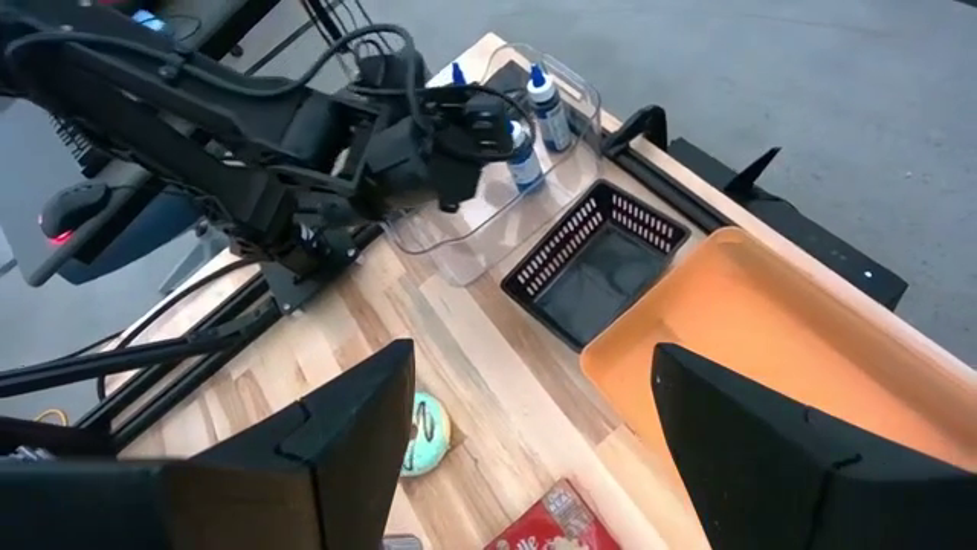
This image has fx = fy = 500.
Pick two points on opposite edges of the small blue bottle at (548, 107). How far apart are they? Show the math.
Actual size ~ 10.8 cm
Endpoints: (534, 64), (562, 150)
Apparent size = sqrt((562 - 534)**2 + (150 - 64)**2) = 90 px
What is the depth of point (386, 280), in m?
0.620
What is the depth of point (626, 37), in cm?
180.1
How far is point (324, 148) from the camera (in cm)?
38.6
